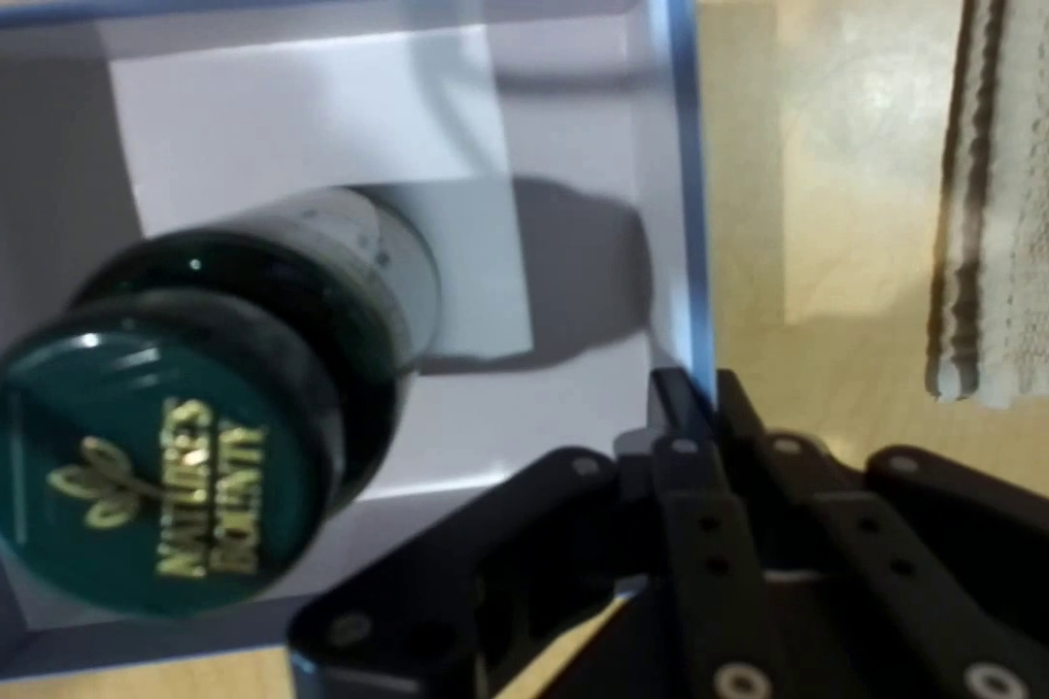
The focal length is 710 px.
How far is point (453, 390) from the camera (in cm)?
19.2
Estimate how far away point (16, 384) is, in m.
0.07
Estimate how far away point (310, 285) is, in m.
0.10
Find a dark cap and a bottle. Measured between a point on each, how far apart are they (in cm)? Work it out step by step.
Dark cap: at (153, 443), depth ≈ 7.7 cm
Bottle: at (184, 416), depth ≈ 7.6 cm
Gap across the image ≈ 0.5 cm
Depth gap = 7.7 - 7.6 = 0.1 cm
Total distance = √(gap across the image² + depth gap²) = √(0.5² + 0.1²) = 0.5 cm
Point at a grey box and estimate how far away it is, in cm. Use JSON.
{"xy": [145, 115], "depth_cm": 16.4}
